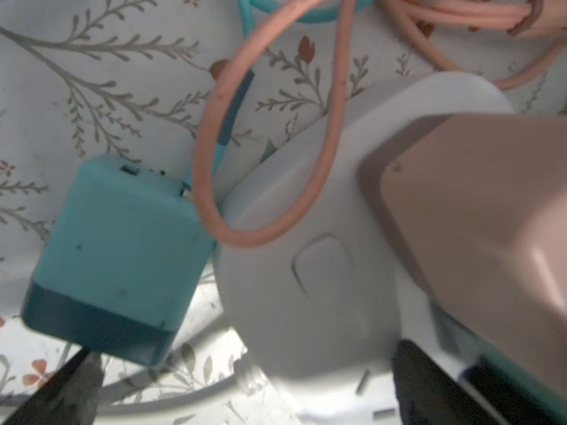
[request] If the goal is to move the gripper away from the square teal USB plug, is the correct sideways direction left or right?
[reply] Right.
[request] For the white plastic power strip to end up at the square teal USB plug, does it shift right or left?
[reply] Left.
